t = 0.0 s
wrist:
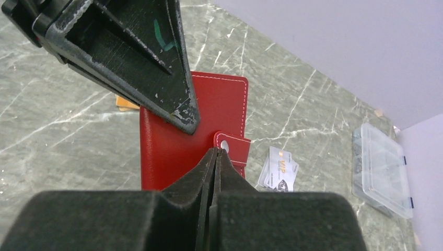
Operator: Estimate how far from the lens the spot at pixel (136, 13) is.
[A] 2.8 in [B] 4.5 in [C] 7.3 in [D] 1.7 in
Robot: [B]
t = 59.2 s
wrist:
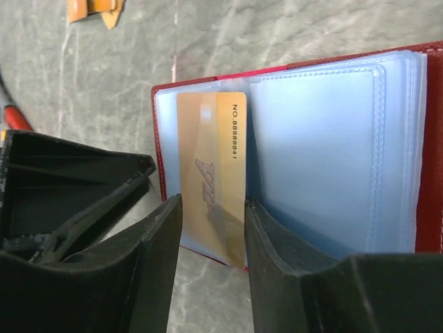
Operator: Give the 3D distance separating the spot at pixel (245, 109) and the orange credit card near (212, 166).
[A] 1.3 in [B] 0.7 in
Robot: [A]
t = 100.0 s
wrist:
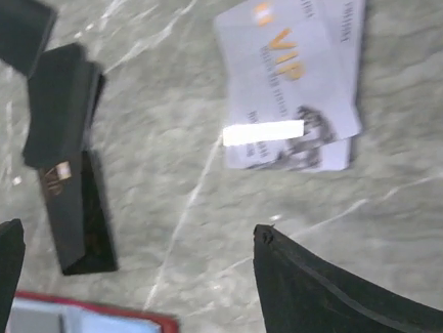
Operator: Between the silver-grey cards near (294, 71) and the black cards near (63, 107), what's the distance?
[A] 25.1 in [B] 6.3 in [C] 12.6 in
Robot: [B]
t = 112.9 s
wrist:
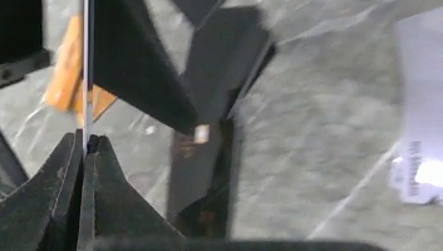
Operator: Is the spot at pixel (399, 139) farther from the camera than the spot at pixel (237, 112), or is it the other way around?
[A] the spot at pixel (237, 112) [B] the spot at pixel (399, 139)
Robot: [A]
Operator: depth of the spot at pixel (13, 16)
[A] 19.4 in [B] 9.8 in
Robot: [B]
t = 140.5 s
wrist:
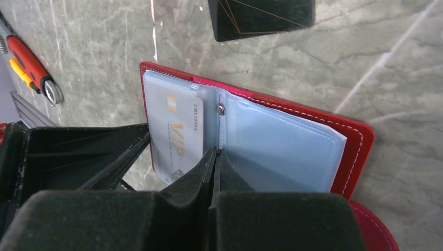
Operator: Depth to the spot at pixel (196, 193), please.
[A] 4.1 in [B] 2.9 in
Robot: [B]
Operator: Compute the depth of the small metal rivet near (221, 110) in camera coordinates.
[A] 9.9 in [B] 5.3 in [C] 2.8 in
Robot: [B]
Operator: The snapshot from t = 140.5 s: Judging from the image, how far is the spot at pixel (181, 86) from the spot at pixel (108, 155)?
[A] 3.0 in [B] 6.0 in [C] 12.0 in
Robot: [A]
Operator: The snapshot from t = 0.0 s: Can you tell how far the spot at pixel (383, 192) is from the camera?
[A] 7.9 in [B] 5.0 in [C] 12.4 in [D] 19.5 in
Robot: [D]
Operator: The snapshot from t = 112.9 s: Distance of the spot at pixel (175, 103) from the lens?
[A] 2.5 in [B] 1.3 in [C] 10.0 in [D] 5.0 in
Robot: [C]
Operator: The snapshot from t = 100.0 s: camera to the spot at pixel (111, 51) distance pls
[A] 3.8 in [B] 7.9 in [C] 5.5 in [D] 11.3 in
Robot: [D]
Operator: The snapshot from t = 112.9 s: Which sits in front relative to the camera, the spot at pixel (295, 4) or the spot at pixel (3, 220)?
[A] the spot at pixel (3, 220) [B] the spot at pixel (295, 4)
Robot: [A]
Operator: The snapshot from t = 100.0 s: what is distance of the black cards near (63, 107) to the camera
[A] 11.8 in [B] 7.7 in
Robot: [A]
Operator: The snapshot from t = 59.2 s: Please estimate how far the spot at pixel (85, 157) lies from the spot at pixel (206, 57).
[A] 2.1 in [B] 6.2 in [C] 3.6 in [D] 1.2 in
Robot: [C]
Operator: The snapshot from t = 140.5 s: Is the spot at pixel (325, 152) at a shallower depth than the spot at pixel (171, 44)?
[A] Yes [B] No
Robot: [A]
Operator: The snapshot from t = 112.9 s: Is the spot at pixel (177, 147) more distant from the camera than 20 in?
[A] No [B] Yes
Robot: [A]
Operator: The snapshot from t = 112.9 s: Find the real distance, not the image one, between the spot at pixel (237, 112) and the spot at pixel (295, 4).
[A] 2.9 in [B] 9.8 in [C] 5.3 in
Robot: [A]
